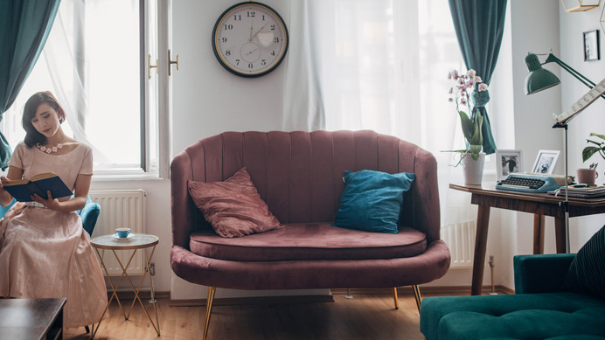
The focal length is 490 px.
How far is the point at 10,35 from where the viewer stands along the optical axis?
9.86 feet

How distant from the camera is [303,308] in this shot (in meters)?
3.04

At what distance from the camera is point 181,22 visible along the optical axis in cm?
319

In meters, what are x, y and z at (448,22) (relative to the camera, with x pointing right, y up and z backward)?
(1.01, 1.02, -3.40)

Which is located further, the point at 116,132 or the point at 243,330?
the point at 116,132

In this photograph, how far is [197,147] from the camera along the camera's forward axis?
289cm

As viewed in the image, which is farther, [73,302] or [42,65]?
[42,65]

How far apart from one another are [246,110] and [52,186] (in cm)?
133

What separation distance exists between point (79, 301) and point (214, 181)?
98 centimetres

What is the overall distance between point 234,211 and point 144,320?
2.81 feet

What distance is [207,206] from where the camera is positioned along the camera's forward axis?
8.69ft

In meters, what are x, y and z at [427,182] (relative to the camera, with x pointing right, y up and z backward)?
(0.71, -0.07, -2.78)

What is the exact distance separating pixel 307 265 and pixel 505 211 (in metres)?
1.77

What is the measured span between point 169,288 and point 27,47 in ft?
5.86

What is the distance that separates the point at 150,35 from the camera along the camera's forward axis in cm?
334

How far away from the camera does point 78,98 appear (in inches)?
127

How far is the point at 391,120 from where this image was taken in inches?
132

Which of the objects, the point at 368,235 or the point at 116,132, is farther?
the point at 116,132

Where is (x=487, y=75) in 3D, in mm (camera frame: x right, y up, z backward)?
(1240, 634, -3317)

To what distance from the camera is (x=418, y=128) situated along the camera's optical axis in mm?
3293

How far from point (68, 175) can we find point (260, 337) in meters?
1.35
